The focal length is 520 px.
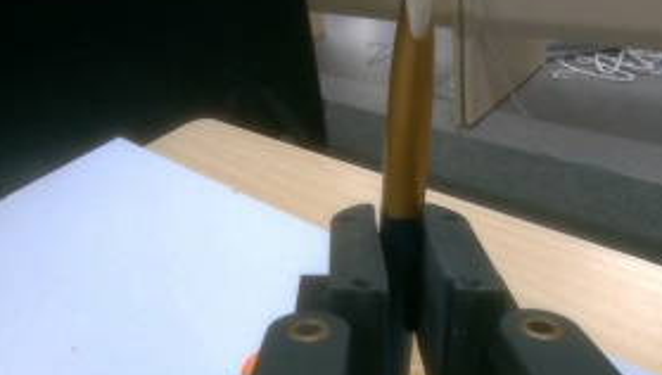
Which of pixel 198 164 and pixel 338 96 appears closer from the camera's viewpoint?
pixel 198 164

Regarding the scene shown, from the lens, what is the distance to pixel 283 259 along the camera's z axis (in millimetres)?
340

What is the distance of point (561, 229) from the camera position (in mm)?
1274

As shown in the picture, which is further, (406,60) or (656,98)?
(656,98)

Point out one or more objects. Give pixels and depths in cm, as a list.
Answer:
- brush (409, 107): 8.6 cm

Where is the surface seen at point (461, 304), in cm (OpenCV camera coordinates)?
(1.9, 1.7, 7.4)

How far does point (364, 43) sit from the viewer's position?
253.6cm

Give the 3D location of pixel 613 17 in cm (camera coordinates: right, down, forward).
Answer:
(68.4, -41.0, 124.7)

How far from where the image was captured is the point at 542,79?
1.906 metres

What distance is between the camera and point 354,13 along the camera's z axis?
180.7 cm

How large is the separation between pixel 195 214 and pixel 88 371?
14.3cm

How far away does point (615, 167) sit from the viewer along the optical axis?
1430mm

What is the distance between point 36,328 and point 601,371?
1.150 feet

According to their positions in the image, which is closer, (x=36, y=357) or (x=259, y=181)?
(x=36, y=357)

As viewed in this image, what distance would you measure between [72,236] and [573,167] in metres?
1.391

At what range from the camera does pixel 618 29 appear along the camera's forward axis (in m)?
1.255

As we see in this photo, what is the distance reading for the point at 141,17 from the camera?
1.118 metres

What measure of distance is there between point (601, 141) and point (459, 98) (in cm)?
44.9
